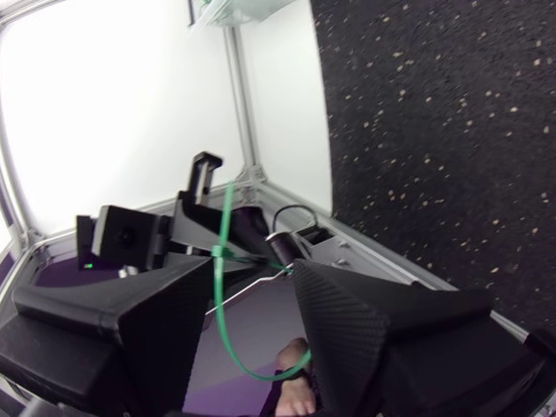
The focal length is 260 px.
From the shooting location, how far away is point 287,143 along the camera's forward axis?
1.996ft

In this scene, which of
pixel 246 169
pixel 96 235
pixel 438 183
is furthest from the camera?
pixel 246 169

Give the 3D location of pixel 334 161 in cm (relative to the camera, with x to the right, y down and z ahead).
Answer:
(10.1, -8.3, 45.9)

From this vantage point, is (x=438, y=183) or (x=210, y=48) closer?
(x=438, y=183)

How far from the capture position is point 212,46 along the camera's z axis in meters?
0.639

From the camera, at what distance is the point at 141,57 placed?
0.557m

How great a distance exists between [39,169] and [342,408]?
0.830m

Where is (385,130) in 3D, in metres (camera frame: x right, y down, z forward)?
(0.151, -0.106, 0.334)

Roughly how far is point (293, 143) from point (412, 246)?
35.3 cm

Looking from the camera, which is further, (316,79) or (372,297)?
(316,79)

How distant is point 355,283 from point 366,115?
342mm

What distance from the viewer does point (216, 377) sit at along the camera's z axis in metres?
1.185

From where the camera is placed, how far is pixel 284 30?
459 millimetres

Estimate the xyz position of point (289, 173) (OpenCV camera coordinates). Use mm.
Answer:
(28, -88, 654)

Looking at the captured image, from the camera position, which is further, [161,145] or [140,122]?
[161,145]

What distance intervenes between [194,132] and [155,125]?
0.114 metres

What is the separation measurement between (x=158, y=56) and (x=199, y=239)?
26.14 inches

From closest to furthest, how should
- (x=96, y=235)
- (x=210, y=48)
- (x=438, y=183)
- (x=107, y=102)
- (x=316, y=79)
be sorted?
1. (x=96, y=235)
2. (x=438, y=183)
3. (x=316, y=79)
4. (x=107, y=102)
5. (x=210, y=48)

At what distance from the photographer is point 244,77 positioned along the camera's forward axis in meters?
0.679

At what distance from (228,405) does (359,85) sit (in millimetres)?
1435

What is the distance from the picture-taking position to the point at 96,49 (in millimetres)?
482

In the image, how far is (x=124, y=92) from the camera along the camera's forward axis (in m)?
0.570

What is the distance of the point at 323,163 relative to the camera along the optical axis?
1.676 ft
